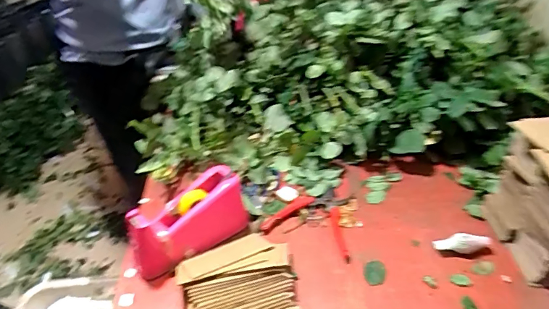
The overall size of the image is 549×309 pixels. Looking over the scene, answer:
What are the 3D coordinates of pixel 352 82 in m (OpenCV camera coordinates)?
(0.168, -0.157, 0.883)

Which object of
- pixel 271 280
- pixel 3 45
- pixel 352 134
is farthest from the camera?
pixel 3 45

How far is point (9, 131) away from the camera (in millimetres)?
2061

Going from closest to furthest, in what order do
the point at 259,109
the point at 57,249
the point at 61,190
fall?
the point at 259,109 < the point at 57,249 < the point at 61,190

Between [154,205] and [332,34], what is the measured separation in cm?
54.3

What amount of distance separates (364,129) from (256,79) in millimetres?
317

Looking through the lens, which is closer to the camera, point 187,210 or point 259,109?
point 187,210

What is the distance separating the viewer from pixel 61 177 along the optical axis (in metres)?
2.08

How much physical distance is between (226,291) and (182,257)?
0.12m

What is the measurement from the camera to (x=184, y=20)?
1274mm

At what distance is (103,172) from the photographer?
2085 mm

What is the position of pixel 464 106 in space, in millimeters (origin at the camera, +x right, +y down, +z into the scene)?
(371, -93, 796)

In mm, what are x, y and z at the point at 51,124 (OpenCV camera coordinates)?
(-1183, -157, 2165)

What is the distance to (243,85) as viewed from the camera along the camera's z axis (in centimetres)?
99.0

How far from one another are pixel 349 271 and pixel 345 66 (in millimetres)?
466

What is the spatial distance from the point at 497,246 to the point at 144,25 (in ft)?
3.28

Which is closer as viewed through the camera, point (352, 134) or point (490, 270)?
point (490, 270)

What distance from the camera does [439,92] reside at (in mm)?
825

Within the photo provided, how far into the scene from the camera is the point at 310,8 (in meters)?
0.98

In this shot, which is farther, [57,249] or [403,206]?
[57,249]

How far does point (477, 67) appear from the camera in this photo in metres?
0.83

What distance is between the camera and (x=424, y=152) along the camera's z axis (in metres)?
0.85

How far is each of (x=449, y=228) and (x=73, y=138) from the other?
2.14 metres
